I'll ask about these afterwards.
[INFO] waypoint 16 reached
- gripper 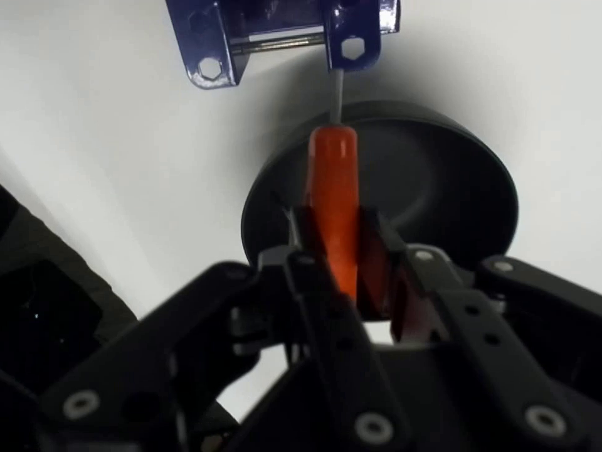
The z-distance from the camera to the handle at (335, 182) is 167 millimetres.
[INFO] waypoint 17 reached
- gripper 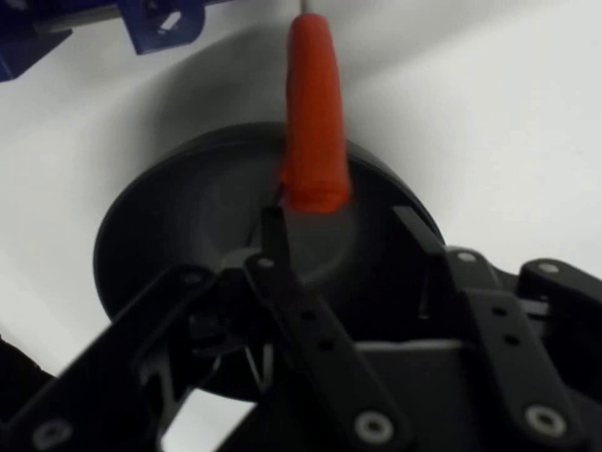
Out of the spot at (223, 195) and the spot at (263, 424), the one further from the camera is the spot at (223, 195).
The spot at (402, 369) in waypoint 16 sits 89 millimetres from the camera.
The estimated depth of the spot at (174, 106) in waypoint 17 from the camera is 249 millimetres.
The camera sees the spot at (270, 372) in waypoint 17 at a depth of 101 millimetres.
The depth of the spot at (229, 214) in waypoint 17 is 267 millimetres.
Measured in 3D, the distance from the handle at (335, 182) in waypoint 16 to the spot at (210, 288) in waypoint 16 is 72 millimetres.
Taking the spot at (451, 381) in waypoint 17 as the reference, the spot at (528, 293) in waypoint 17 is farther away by 39 millimetres.
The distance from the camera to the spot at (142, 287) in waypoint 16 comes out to 450 millimetres.
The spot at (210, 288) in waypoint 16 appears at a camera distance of 111 millimetres.
